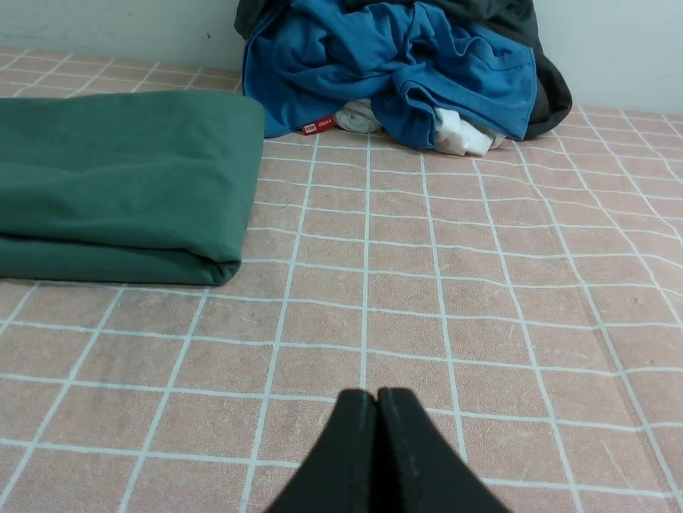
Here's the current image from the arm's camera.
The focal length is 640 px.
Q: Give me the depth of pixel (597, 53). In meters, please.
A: 0.695 m
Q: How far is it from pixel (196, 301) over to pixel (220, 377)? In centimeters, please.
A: 6.5 cm
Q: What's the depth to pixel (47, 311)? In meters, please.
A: 0.358 m
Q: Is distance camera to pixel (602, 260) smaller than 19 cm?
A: no
